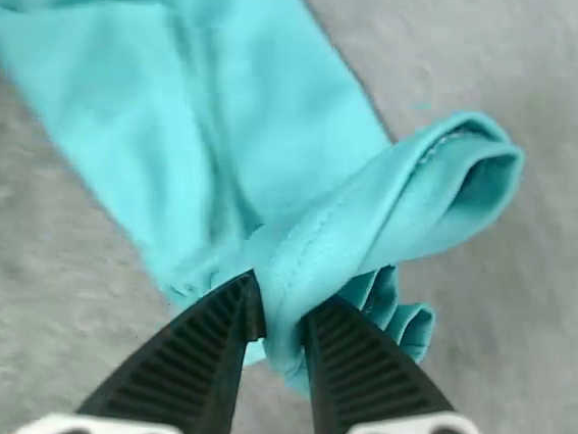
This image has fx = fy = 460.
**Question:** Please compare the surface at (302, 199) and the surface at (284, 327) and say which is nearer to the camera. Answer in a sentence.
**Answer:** The surface at (284, 327) sits closer.

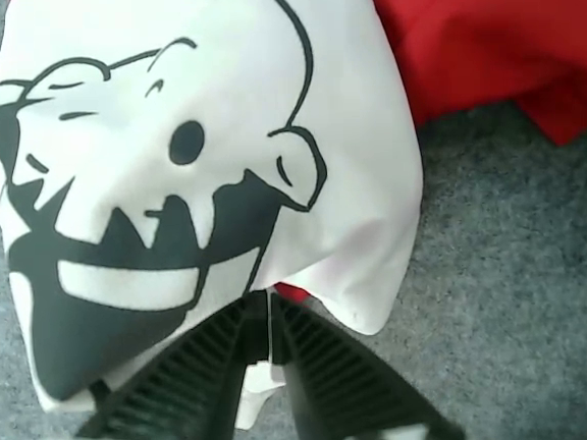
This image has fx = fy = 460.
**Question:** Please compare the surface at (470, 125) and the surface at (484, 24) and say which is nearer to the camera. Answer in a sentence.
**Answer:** The surface at (484, 24) sits closer.

